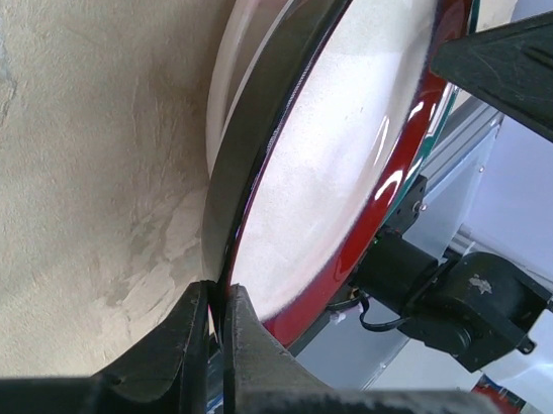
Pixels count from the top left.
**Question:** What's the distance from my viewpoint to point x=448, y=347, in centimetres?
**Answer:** 35.5 centimetres

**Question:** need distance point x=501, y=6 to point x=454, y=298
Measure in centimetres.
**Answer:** 27.0 centimetres

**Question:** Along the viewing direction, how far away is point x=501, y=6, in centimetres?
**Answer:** 41.4 centimetres

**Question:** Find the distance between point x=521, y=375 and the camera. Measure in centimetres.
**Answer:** 32.8 centimetres

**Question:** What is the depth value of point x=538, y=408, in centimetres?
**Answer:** 33.4 centimetres

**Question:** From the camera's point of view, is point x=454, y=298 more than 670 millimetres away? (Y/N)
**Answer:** N

